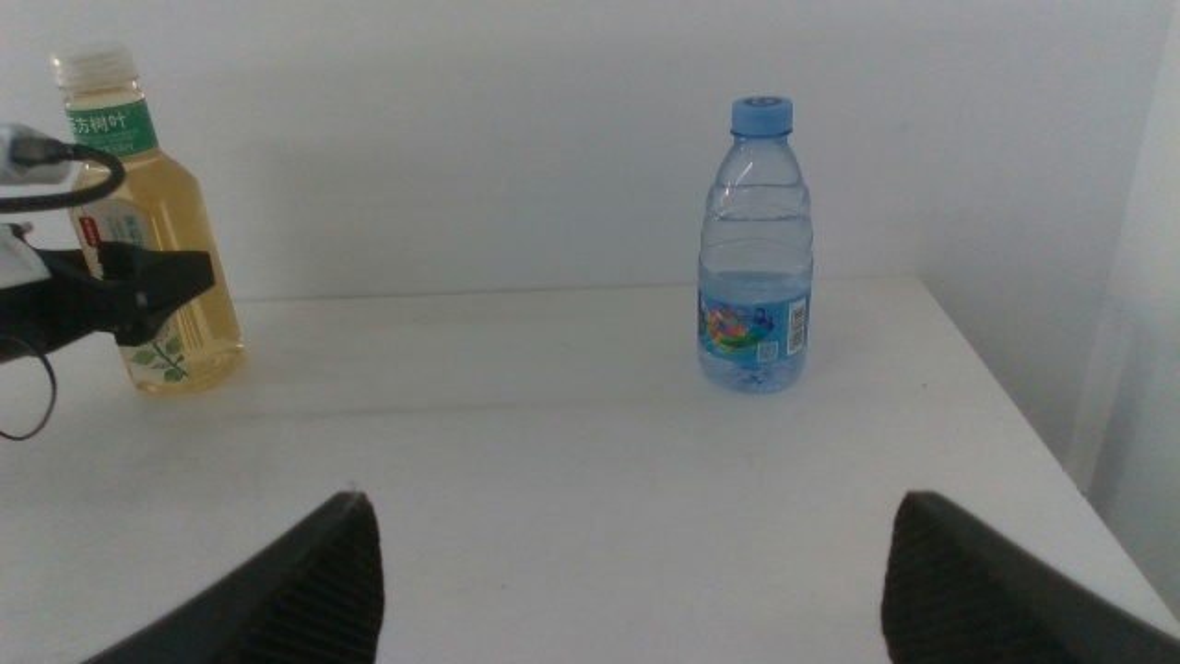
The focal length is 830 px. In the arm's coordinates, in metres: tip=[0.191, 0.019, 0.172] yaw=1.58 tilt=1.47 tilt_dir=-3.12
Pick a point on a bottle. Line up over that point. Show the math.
Bottle: at (756, 229)
Going straight down, the gripper lands: below the image
Gap right in the image ≈ 0.080 m
Gap up in the image ≈ 0.346 m
Image right, in the arm's axes = (cos(yaw), sin(yaw)) = (cos(1.58), sin(1.58)) = (-0.009, 1.000)
Image up, in the arm's axes = (-sin(yaw), cos(yaw)) = (-1.000, -0.009)
Move = gap right * image right + gap up * image up = 0.080 * (-0.009, 1.000) + 0.346 * (-1.000, -0.009) = (-0.347, 0.077) m
Goal = tip + move = (0.191, 0.019) + (-0.347, 0.077) = (-0.156, 0.096) m
Distance to move = sqrt((-0.347)^2 + 0.077^2) = 0.355 m
Lined up to begin with (within 0.02 m)? 0.355 >= 0.02, so no
